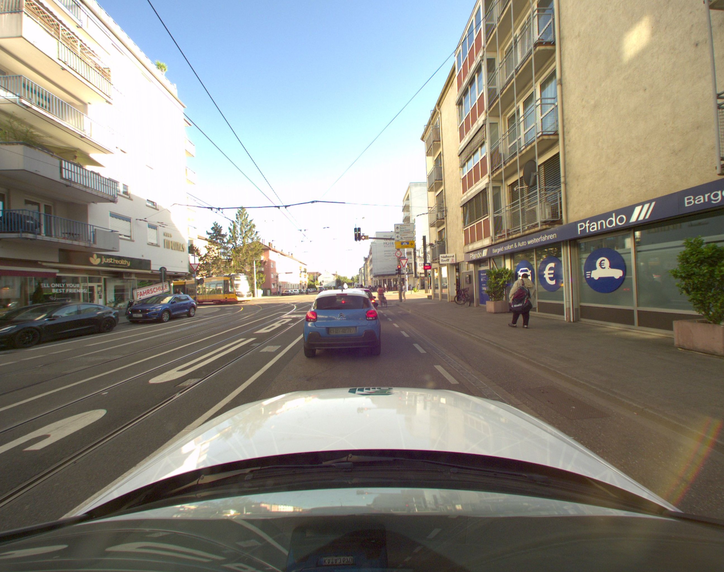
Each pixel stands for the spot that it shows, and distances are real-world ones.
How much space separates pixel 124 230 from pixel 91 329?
9.38m

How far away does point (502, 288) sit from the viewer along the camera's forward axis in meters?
11.3

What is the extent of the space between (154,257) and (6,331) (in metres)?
12.7

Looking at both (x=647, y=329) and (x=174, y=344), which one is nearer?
(x=647, y=329)

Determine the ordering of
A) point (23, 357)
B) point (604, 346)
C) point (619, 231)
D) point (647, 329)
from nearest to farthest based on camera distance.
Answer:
point (604, 346) → point (647, 329) → point (619, 231) → point (23, 357)

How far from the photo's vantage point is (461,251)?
54.5 ft

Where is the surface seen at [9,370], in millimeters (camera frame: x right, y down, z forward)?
(-7650, 1825, 5802)

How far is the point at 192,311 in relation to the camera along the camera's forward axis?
1799 cm

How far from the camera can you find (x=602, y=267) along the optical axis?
7.29 metres

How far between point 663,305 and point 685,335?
156cm

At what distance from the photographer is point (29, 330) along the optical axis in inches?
362

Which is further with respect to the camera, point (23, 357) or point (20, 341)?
point (20, 341)

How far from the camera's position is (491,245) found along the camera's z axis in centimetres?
1200

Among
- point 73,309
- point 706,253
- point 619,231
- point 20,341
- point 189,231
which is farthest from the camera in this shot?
point 189,231

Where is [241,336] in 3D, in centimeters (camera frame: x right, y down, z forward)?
(-408, 169, 883)

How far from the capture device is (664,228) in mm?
7247

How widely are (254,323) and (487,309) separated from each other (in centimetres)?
1038

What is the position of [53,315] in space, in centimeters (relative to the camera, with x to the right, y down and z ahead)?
(-1157, 114, 998)

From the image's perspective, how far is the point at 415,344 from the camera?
7041 millimetres

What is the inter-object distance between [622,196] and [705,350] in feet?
12.8

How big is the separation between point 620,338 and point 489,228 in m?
7.07

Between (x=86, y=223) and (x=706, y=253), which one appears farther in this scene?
(x=86, y=223)

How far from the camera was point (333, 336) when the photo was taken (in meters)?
5.63
